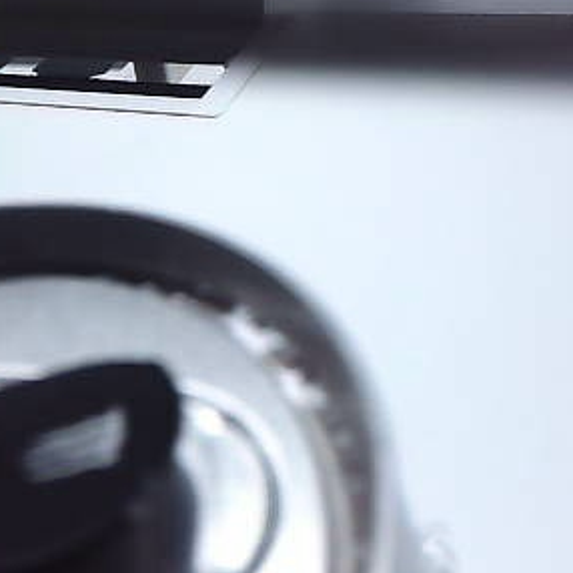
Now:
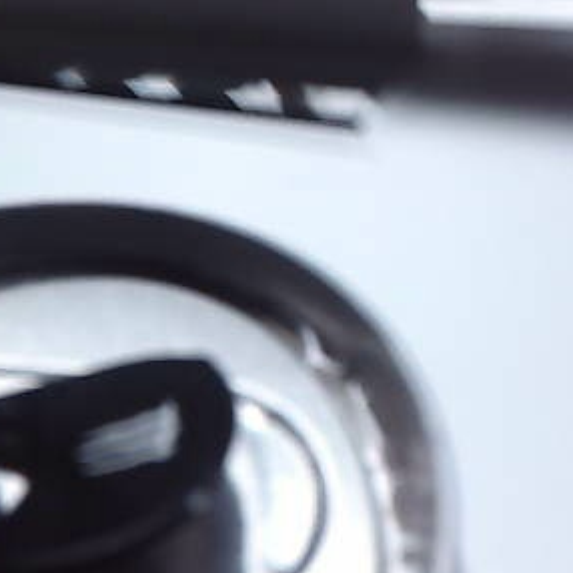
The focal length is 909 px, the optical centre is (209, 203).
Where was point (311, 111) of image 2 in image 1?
[169, 82]
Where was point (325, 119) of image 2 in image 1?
[183, 89]
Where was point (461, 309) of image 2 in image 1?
[312, 261]
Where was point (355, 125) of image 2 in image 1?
[208, 93]
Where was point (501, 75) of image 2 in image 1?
[345, 36]
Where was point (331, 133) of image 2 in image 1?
[185, 102]
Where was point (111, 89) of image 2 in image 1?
out of view
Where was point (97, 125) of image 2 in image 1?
out of view
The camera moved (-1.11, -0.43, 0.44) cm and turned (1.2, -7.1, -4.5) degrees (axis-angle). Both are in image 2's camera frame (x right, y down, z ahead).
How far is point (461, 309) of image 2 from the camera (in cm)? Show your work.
Match in image 1: (312, 261)
Lens distortion: small
With the camera's turn undone = (312, 261) rotated by (-1.2, 7.1, 4.5) degrees = (423, 294)
Shift in x = 423 - 461 = -38 px
Pixels from centre = 423 - 209 = 214 px
Depth = (focal length * move right - pixels from centre * move ahead) / shift = (909 * (-1.11) - 214 * 0.44) / (-38) = (-1008.99 - 94.16) / (-38) = -1103.15 / (-38) = 29.0 cm
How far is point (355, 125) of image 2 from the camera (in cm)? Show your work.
Match in image 1: (208, 93)
Lens distortion: small
With the camera's turn undone = (208, 93) rotated by (-1.2, 7.1, 4.5) degrees = (329, 116)
Shift in x = 329 - 355 = -26 px
Pixels from centre = 329 - 209 = 120 px
Depth = (focal length * move right - pixels from centre * move ahead) / shift = (909 * (-1.11) - 120 * 0.44) / (-26) = (-1008.99 - 52.8) / (-26) = -1061.79 / (-26) = 40.8 cm
